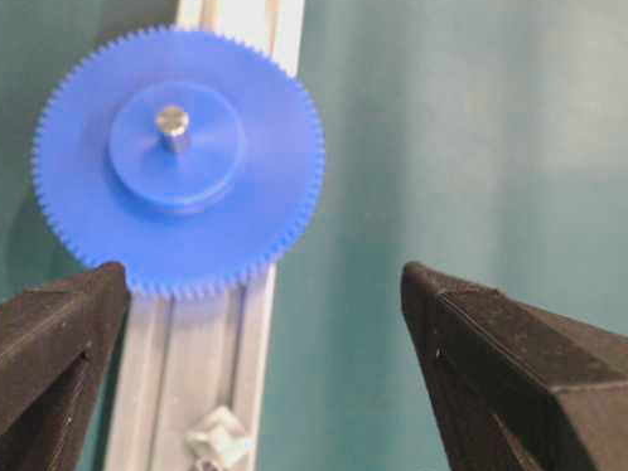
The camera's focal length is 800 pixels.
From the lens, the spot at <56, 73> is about 15.6 inches away.
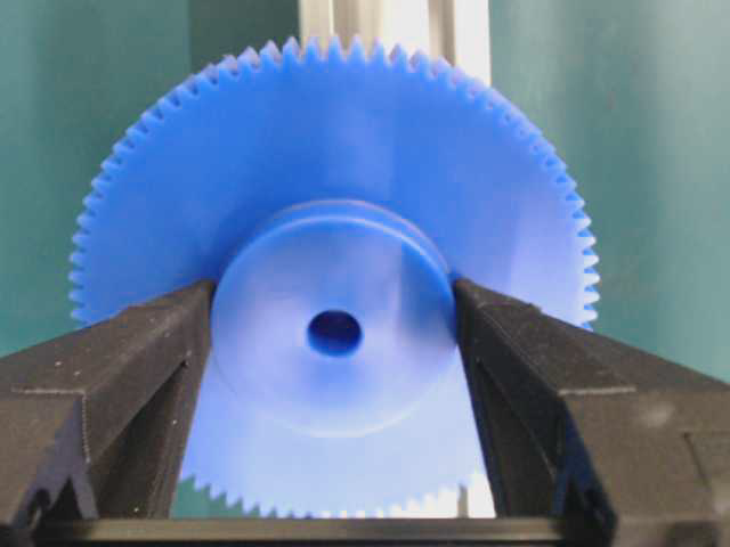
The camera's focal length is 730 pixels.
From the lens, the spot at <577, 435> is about 3.5 inches away.
